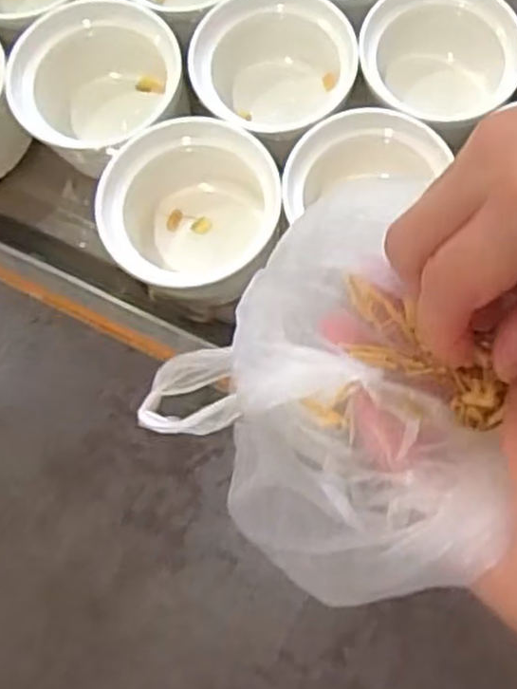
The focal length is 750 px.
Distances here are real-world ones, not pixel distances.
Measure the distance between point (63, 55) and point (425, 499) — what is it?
1.242 ft

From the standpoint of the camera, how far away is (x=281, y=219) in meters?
0.397

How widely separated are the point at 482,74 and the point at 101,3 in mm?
245

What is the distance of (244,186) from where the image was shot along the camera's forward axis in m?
0.469

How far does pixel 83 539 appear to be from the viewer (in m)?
1.195

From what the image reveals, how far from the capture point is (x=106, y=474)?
46.80 inches

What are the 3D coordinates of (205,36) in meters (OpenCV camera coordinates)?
(-0.032, -0.183, 0.426)

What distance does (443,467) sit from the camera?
0.767 feet

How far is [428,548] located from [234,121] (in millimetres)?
272

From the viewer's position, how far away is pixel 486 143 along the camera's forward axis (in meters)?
0.202

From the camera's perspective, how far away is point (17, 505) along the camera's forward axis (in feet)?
3.851

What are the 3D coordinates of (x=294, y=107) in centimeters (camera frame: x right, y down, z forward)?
(2.5, -16.4, 49.6)

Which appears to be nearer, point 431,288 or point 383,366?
point 431,288

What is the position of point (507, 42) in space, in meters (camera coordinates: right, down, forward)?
(0.148, -0.180, 0.406)

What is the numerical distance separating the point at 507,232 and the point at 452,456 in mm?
80

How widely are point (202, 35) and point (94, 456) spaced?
85.2cm

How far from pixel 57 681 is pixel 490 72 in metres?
1.017

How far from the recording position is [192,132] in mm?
418

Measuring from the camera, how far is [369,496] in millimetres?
240
